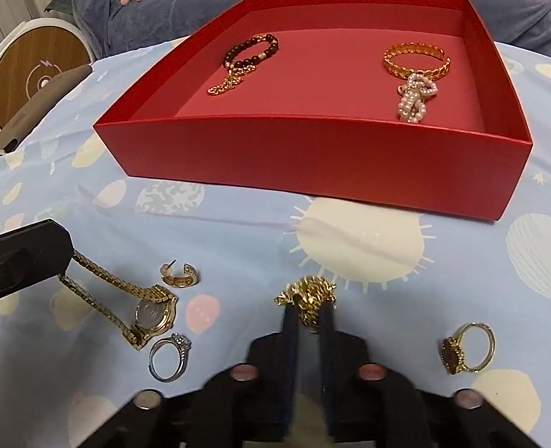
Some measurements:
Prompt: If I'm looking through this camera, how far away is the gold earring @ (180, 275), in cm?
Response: 15.4 cm

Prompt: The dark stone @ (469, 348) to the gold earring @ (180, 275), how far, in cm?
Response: 13.7 cm

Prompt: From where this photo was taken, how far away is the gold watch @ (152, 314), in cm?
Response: 14.3 cm

